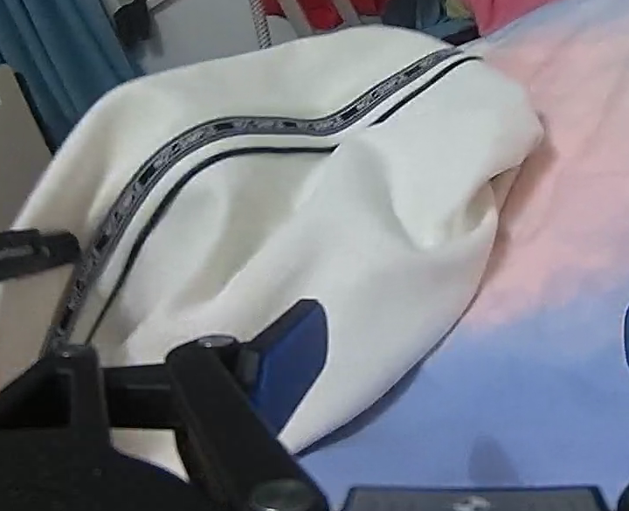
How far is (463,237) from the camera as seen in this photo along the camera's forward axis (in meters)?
0.318

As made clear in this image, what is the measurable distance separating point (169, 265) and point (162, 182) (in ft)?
0.144

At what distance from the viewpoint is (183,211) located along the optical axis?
0.340 meters

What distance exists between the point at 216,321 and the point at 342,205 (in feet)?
0.283

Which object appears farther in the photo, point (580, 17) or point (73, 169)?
point (580, 17)

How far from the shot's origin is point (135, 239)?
1.120ft

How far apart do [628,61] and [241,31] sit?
1.509m

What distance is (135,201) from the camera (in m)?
0.344

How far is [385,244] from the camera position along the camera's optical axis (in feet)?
1.023

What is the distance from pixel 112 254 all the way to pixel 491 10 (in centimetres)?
108.1

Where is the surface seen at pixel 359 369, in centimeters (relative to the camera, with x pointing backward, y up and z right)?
(-29.2, -5.1, 1.9)

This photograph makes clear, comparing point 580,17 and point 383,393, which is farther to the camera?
point 580,17

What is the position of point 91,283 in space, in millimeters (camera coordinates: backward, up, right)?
(-343, -17, -123)

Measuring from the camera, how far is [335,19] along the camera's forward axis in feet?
4.198

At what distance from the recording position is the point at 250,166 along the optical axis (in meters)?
0.347

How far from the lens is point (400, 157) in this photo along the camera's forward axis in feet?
1.141

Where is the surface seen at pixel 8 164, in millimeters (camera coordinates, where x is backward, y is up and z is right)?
(-1451, 190, -754)

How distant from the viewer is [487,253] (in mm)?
319

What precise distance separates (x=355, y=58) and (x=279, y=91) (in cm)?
5.6

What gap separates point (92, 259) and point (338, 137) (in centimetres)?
15.5
